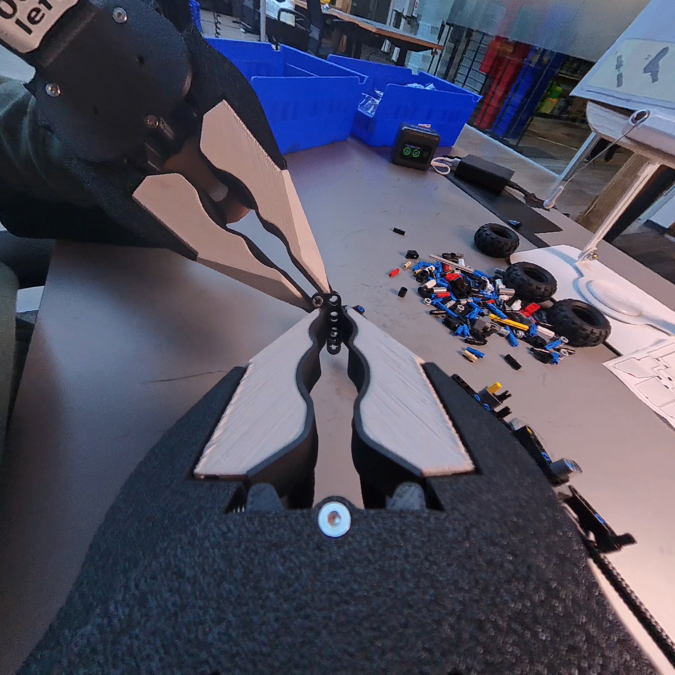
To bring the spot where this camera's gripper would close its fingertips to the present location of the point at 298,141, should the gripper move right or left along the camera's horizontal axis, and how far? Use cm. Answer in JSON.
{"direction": "left", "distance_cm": 6.5}

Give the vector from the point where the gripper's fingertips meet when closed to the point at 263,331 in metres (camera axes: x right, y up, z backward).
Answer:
(-0.061, -0.009, -0.080)

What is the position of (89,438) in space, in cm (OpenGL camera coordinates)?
(-14.1, -5.8, -16.1)

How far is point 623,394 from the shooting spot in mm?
261

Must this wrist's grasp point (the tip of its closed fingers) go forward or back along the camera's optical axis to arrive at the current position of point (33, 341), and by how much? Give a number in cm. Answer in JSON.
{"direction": "forward", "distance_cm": 3.8}

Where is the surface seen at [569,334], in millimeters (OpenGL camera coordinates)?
(232, 3, -284)

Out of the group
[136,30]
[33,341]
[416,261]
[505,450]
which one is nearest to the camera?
[505,450]

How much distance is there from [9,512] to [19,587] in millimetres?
35

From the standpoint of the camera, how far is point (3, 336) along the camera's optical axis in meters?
0.16

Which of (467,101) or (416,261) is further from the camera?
(467,101)

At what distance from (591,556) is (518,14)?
5535mm

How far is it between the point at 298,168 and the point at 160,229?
1.255 feet

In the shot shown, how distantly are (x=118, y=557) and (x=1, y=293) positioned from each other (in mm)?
239

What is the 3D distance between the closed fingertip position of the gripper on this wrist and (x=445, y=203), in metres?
0.42

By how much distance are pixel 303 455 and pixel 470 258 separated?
375 millimetres

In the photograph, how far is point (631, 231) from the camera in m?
2.55

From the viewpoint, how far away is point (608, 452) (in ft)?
0.71

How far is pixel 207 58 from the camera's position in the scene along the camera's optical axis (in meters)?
0.13

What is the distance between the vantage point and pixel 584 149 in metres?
3.04

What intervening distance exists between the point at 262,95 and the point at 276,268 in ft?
1.20

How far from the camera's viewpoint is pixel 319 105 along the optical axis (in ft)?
1.51

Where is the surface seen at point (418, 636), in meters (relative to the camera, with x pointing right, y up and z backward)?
(0.011, -0.042, -0.039)

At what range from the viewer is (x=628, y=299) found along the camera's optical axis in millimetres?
352

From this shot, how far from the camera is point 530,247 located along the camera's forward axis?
423 mm

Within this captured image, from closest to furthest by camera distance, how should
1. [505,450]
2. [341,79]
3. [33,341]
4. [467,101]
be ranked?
[505,450]
[33,341]
[341,79]
[467,101]

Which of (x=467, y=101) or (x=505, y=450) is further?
(x=467, y=101)

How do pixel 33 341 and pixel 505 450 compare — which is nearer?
pixel 505 450
